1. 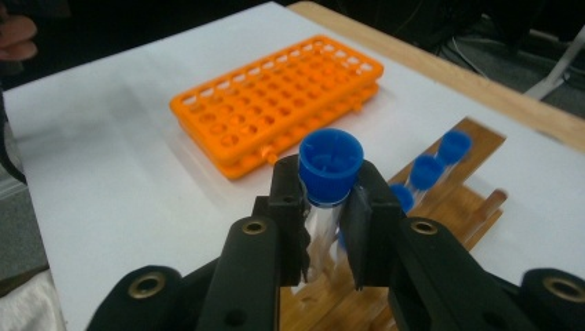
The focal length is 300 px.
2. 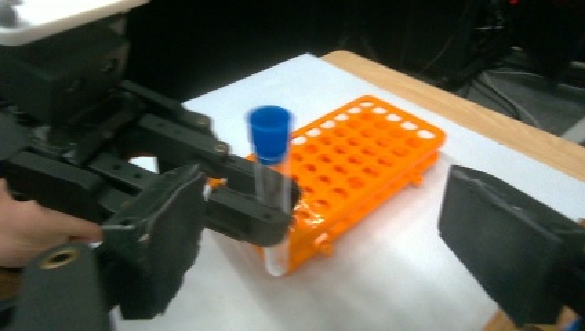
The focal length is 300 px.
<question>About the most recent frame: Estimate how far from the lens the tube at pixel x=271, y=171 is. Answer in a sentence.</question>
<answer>The tube at pixel x=271, y=171 has a depth from the camera of 13.3 centimeters.</answer>
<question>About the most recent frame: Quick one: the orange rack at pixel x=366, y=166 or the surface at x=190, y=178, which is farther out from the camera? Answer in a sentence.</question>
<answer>Between the orange rack at pixel x=366, y=166 and the surface at x=190, y=178, the one that lies farther from the camera is the orange rack at pixel x=366, y=166.</answer>
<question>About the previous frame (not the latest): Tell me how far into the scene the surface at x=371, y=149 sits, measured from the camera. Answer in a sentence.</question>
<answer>The range from the camera to the surface at x=371, y=149 is 34.8 centimeters.</answer>
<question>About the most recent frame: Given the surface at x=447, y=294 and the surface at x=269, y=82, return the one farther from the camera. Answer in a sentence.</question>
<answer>As for the surface at x=447, y=294 and the surface at x=269, y=82, the farther away is the surface at x=269, y=82.</answer>
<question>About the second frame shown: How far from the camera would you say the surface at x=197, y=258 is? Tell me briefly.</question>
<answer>The surface at x=197, y=258 is at a depth of 30.0 centimeters.</answer>
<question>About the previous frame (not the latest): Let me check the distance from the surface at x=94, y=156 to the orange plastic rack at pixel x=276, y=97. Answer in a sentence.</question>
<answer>Between the surface at x=94, y=156 and the orange plastic rack at pixel x=276, y=97, the distance is 22.9 centimeters.</answer>
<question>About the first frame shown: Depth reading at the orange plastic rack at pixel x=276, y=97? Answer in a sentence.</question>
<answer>The z-distance from the camera to the orange plastic rack at pixel x=276, y=97 is 33.8 centimeters.</answer>
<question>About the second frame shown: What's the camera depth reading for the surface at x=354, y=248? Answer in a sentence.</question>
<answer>Seen from the camera, the surface at x=354, y=248 lies at a depth of 29.3 centimeters.</answer>
